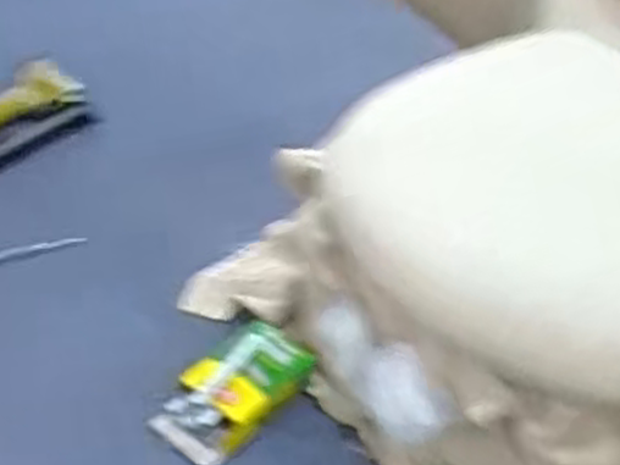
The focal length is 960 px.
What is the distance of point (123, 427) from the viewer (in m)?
0.946

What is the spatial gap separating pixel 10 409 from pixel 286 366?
299 millimetres

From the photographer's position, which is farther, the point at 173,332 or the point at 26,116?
the point at 26,116

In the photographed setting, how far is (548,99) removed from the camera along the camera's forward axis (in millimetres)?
973

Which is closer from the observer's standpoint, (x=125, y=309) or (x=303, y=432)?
(x=303, y=432)

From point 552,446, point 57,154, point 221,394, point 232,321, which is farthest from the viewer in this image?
point 57,154

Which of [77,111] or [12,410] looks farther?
[77,111]

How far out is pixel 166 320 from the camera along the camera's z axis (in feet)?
3.404

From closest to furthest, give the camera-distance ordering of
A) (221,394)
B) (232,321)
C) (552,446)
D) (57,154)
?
(552,446), (221,394), (232,321), (57,154)

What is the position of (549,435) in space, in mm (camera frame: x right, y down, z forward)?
(191, 162, 777)

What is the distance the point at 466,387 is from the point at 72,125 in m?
0.683

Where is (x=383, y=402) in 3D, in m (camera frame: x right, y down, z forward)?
(0.064, 0.147, 0.838)

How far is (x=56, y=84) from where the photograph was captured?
4.230 ft

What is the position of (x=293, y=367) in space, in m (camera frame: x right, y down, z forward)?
(-0.016, 0.133, 0.942)

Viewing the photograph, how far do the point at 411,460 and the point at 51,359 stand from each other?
0.399m

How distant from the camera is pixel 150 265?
1.079 meters

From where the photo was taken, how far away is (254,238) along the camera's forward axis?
1087mm

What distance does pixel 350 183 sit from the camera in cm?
94.5

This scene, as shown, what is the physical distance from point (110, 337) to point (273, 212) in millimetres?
227

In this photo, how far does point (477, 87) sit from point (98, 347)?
48.1cm

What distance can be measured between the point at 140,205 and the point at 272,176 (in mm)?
165

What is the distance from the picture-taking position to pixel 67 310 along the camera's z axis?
1035 millimetres

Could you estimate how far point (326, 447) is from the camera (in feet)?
2.970
